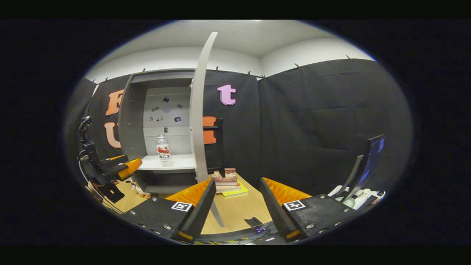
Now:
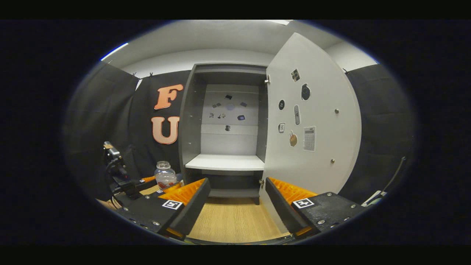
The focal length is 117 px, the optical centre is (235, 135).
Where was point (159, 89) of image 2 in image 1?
[110, 95]
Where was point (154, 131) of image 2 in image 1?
[108, 137]
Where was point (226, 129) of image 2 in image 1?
[165, 131]
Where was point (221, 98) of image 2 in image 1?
[159, 101]
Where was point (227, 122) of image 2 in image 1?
[165, 124]
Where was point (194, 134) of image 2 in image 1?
[135, 139]
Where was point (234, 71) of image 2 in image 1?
[165, 77]
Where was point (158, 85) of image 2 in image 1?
[110, 90]
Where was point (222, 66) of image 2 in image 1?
[155, 73]
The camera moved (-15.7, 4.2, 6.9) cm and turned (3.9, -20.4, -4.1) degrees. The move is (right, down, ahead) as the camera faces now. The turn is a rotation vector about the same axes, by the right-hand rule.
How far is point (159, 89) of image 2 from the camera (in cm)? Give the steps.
In image 1: (110, 95)
Lens distortion: too large to triangulate
Depth ~ 95.4 cm
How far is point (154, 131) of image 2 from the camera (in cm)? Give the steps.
In image 1: (108, 137)
Lens distortion: too large to triangulate
Depth ~ 98.2 cm
